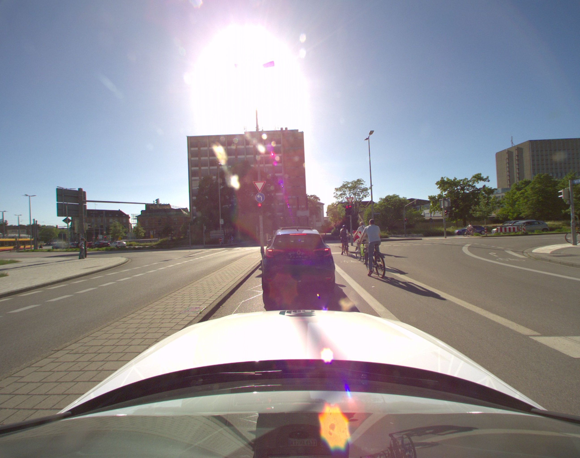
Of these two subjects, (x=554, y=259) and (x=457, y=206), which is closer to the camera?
(x=554, y=259)

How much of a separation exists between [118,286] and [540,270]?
44.7 feet

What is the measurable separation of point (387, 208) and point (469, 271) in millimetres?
36749

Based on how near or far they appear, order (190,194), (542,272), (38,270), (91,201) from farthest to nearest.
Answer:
(190,194) → (91,201) → (38,270) → (542,272)

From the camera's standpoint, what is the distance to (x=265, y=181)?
1417 cm

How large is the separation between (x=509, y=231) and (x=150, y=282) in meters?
32.3

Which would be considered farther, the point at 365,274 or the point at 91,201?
the point at 91,201

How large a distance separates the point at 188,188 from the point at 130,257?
223 ft

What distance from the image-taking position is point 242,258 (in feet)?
36.2

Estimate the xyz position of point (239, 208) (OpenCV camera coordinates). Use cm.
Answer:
(-1297, -444, 5175)

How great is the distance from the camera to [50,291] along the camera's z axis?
6643 mm

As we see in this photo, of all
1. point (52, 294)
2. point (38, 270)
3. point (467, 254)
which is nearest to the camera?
point (52, 294)

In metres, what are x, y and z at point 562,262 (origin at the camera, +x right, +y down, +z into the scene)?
(10.06, 1.30, 8.14)

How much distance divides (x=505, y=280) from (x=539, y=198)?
61.1m

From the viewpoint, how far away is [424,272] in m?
7.32

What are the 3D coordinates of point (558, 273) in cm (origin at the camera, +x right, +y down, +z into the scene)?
(808, 138, 662)

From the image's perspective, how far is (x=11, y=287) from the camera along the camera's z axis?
7.31 metres

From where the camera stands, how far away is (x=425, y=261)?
930 cm

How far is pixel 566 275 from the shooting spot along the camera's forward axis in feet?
21.1

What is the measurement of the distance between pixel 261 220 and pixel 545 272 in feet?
160

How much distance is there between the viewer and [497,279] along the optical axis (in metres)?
6.16

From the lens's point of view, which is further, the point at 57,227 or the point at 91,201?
the point at 57,227

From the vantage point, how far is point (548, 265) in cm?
783
